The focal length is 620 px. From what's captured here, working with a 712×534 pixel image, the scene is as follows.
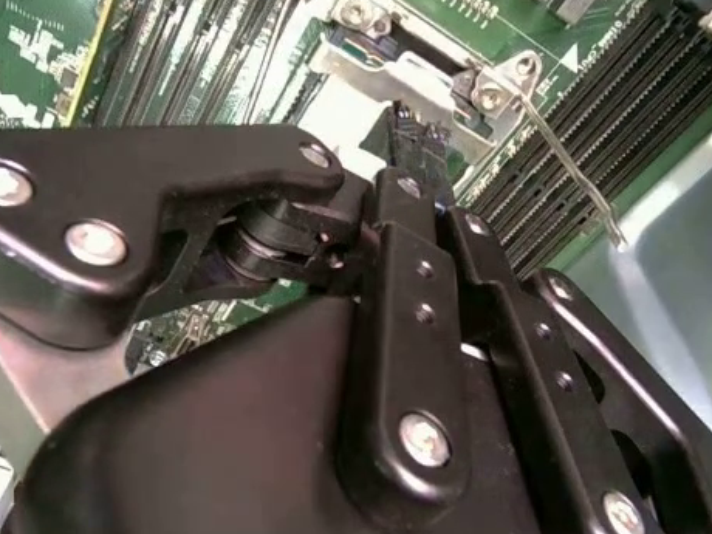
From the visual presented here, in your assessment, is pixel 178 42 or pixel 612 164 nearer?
pixel 178 42

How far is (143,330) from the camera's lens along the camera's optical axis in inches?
9.92

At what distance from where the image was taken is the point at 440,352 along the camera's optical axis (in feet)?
0.28

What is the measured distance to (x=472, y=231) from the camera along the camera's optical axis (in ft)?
0.43

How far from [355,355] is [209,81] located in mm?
132

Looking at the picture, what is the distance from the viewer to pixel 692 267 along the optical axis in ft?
0.60

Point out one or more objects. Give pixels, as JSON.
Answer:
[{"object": "thin wire locking lever", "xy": [570, 164]}]

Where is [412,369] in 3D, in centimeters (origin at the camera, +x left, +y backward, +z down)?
(-0.7, -7.7, 1.3)

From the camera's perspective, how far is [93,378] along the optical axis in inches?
2.86

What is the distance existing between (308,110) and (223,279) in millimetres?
89

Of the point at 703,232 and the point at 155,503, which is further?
the point at 703,232

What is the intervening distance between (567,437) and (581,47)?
136 millimetres

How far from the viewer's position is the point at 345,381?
79 millimetres

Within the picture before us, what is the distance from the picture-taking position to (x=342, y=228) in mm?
122

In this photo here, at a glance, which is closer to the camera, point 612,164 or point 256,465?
point 256,465

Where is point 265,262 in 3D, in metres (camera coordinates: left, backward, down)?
(0.017, -0.115, -0.001)

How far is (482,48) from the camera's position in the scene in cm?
17.9
